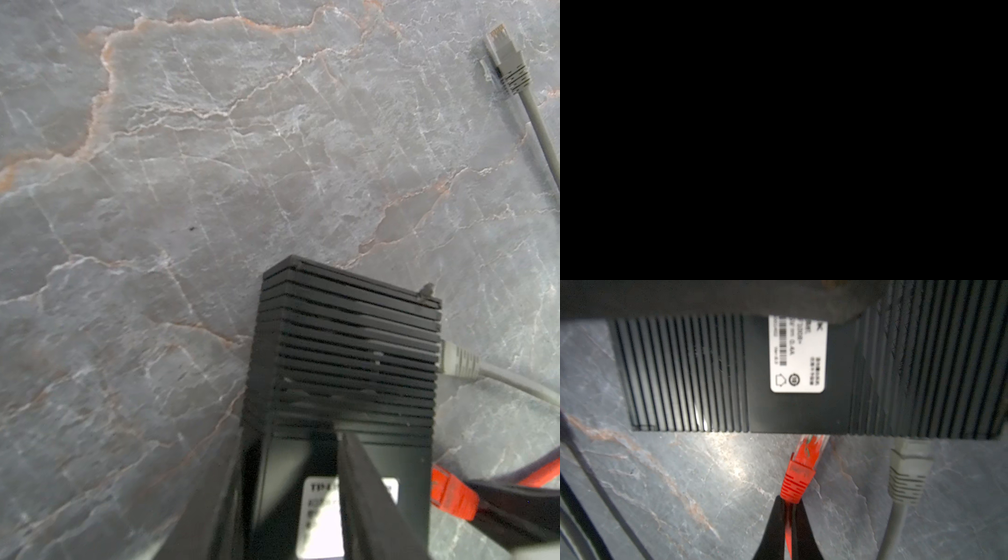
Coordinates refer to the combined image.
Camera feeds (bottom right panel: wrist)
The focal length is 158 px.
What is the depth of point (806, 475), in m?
0.076
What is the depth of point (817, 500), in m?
0.097
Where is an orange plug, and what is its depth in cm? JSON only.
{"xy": [798, 473], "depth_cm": 7.6}
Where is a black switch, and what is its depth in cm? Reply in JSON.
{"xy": [802, 411], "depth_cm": 5.9}
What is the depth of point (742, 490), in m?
0.101
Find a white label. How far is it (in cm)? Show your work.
Pixel: (798, 352)
Edges: (769, 354), (826, 354)
Apparent span = 826 - 769 = 57 px
Actual span: about 2.0 cm
Depth = focal length * actual span / apparent span = 158 * 2.0 / 57 = 5.5 cm
